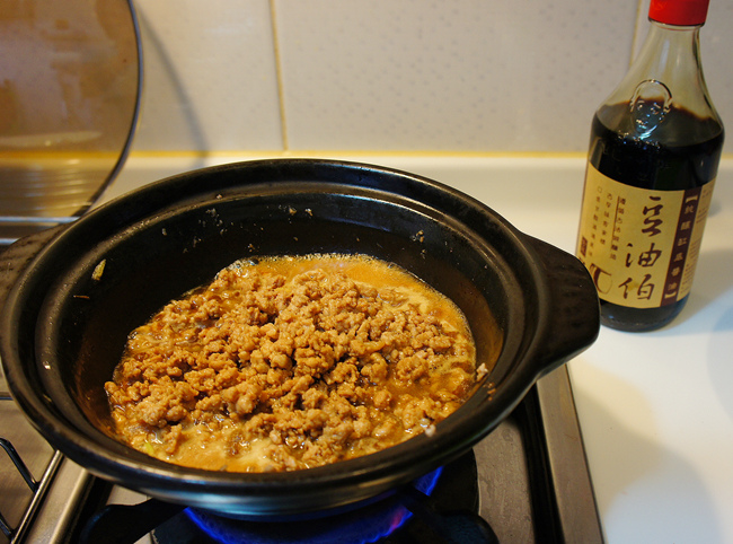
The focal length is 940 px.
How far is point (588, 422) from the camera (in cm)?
47.0
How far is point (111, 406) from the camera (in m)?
0.440
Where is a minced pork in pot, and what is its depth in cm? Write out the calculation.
Location: (292, 367)
Edges: (109, 394), (471, 340)
Size in pixels = sqrt((471 - 109)^2 + (394 - 340)^2) = 366 px
Actual size ≈ 17.5 cm
Depth = focal length * actual size / size in pixels = 940 * 17.5 / 366 = 44.9 cm
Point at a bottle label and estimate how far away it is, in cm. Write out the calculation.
Location: (641, 239)
Edges: (584, 191), (691, 283)
Size in pixels = sqrt((691 - 584)^2 + (283 - 191)^2) = 141 px
Actual size ≈ 7.3 cm
Depth = focal length * actual size / size in pixels = 940 * 7.3 / 141 = 48.7 cm
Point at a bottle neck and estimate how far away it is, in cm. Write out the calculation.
Location: (661, 81)
Edges: (624, 132), (700, 25)
Size in pixels = sqrt((700 - 624)^2 + (132 - 25)^2) = 131 px
Actual size ≈ 6.6 cm
Depth = focal length * actual size / size in pixels = 940 * 6.6 / 131 = 47.4 cm
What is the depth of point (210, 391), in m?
0.435
